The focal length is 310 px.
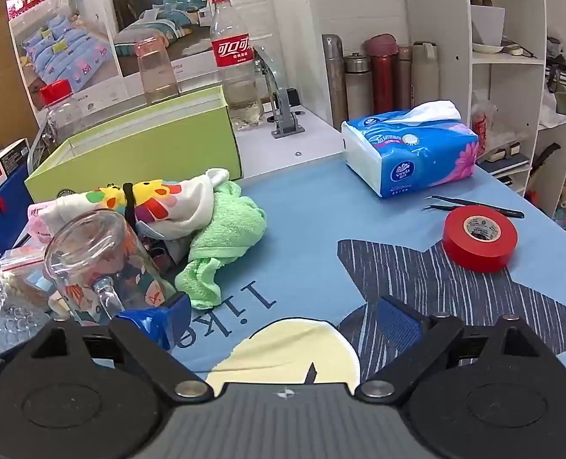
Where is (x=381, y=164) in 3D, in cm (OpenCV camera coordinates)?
(9.0, -5.9, 27.7)

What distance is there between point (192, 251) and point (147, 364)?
0.603 ft

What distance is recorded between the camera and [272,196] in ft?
1.129

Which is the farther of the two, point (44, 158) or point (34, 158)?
point (44, 158)

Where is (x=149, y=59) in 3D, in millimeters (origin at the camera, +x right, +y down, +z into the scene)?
(-205, -257, 403)

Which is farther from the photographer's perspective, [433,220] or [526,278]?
[433,220]

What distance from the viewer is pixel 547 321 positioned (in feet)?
0.538

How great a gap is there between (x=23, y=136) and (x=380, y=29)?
810 mm

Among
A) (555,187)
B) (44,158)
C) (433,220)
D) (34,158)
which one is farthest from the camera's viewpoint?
(555,187)

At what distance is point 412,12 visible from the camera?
1.801 ft

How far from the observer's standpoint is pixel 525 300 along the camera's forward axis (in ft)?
0.601

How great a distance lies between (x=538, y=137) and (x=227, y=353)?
116.4 cm

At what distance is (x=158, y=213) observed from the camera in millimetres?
235

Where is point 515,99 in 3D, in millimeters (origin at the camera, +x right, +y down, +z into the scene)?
(653, -358, 656)

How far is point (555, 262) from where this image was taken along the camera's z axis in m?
0.199

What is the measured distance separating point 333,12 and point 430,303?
1.984ft

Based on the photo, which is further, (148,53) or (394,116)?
(148,53)

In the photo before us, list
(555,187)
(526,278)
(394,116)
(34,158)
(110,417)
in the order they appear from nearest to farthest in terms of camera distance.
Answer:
(110,417) → (526,278) → (394,116) → (34,158) → (555,187)

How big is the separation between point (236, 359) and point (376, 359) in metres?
0.091

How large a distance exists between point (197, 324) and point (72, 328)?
158mm

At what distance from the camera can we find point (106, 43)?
0.441m

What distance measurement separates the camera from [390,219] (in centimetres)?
28.4

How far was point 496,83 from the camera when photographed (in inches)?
27.61
